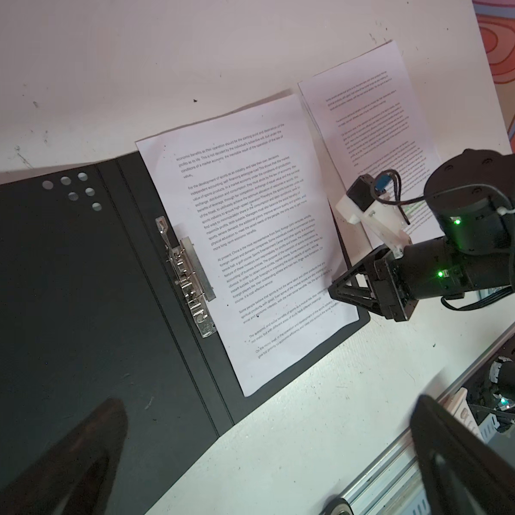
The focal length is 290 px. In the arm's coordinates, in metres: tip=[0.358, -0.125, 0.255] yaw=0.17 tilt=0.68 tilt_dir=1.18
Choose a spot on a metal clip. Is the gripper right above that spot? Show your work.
Metal clip: at (194, 283)
Going straight down, the gripper lands at: (173, 324)
Offset right in the picture: about 0.021 m
Offset up in the picture: about 0.042 m
Picture right, in the arm's axes = (cos(yaw), sin(yaw)) = (cos(0.17), sin(0.17)) = (0.986, 0.169)
Picture up, in the arm's axes = (-sin(yaw), cos(yaw)) = (-0.169, 0.986)
Move = offset right * picture right + offset up * picture up = 0.021 * (0.986, 0.169) + 0.042 * (-0.169, 0.986) = (0.014, 0.045) m
New position = tip + move = (0.358, -0.125) + (0.014, 0.045) = (0.372, -0.080) m
Distance to move = sqrt(0.014^2 + 0.045^2) = 0.047 m
Lined up (within 0.02 m)? 0.047 >= 0.02, so no
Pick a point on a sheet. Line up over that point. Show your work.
Sheet: at (234, 168)
Going straight down, the gripper lands at: (173, 324)
Offset right in the picture: about 0.066 m
Offset up in the picture: about 0.172 m
Picture right, in the arm's axes = (cos(yaw), sin(yaw)) = (cos(0.17), sin(0.17)) = (0.986, 0.169)
Picture up, in the arm's axes = (-sin(yaw), cos(yaw)) = (-0.169, 0.986)
Move = offset right * picture right + offset up * picture up = 0.066 * (0.986, 0.169) + 0.172 * (-0.169, 0.986) = (0.036, 0.181) m
New position = tip + move = (0.358, -0.125) + (0.036, 0.181) = (0.394, 0.056) m
Distance to move = sqrt(0.036^2 + 0.181^2) = 0.185 m
Lined up before moving (within 0.02 m)? 0.185 >= 0.02, so no
